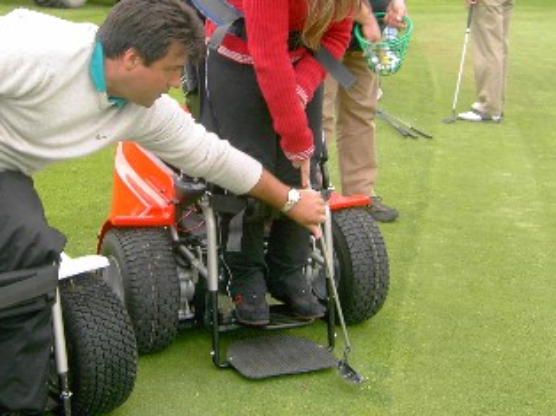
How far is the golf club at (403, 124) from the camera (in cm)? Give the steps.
Edges: (376, 109), (431, 139)
Actual size ≈ 43.8 cm
Apparent size = √((431 − 376)² + (139 − 109)²) = 63 px
Focal length ≈ 1090 px
Distance = focal length × actual size ÷ apparent size = 1090 × 43.8 ÷ 63 = 757.8 cm
